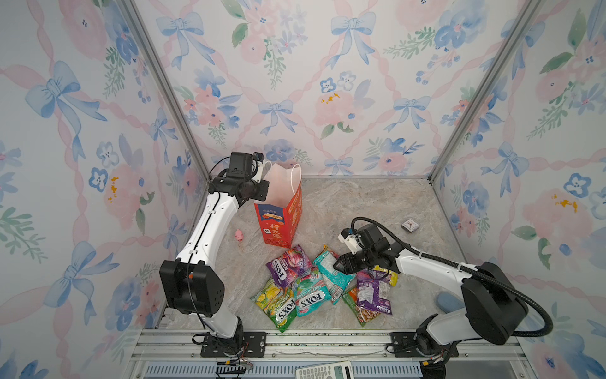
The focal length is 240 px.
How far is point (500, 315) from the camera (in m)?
0.43
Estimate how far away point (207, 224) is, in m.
0.50
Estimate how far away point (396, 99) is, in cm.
95.0
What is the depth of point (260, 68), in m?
0.86
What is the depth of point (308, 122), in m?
1.04
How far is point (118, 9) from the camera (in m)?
0.69
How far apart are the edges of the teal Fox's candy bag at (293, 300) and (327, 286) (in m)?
0.13
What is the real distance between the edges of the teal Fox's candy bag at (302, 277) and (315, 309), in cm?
11.2
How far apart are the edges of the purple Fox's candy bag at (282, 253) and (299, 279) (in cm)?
11.4
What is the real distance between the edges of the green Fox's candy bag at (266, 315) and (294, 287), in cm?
13.0
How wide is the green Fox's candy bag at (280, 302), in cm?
15.5
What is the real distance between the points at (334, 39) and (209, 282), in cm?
83.6
